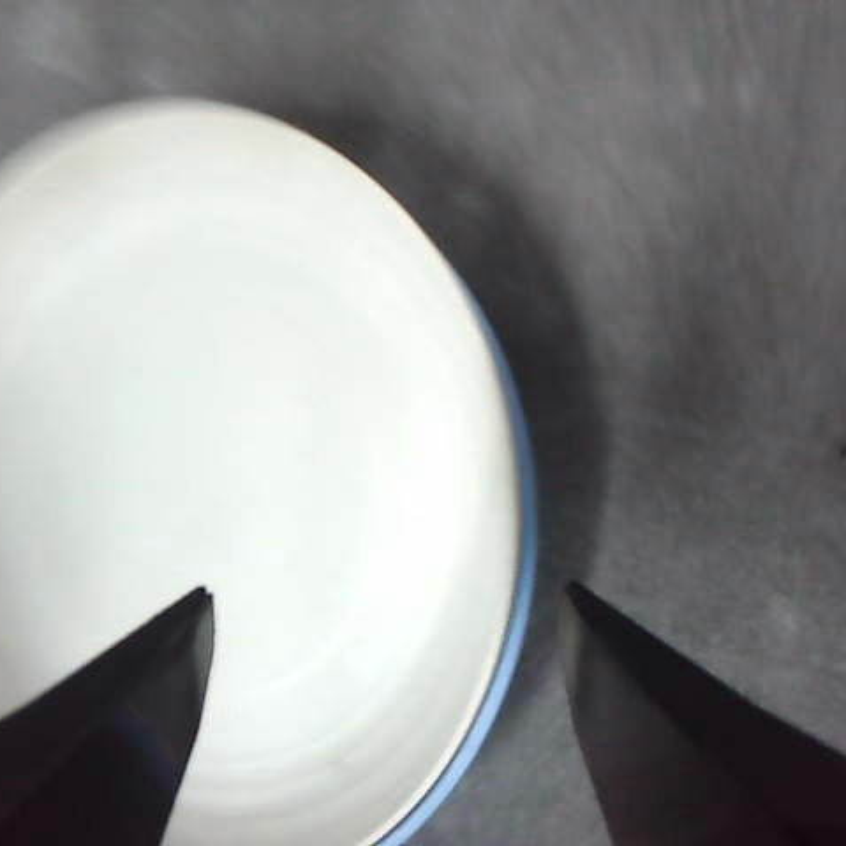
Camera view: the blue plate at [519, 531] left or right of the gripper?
Right
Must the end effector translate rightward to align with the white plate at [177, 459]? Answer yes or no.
No
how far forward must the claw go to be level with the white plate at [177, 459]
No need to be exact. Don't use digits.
Eleven centimetres
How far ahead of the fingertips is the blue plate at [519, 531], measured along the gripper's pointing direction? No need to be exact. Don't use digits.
Four centimetres
